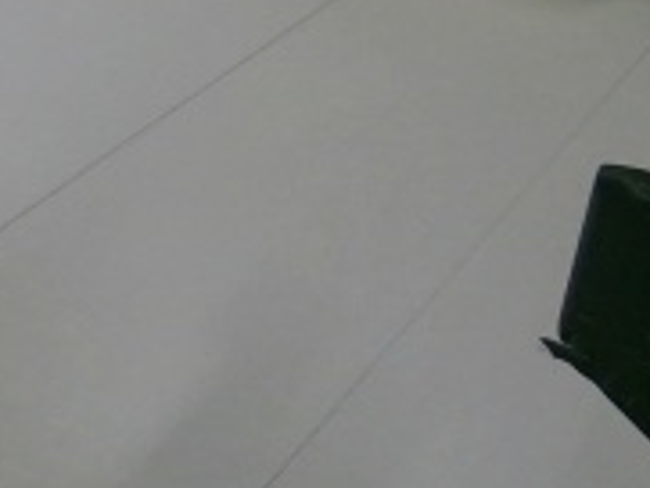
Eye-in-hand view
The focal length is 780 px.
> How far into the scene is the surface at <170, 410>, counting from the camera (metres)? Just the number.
0.166
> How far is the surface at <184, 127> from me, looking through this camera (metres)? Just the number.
0.224
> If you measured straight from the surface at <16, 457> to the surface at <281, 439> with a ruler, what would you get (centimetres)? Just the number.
5.6
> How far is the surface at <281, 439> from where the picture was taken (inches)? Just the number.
6.6
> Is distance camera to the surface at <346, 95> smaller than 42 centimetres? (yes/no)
Yes.
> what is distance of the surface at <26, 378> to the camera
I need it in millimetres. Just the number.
161
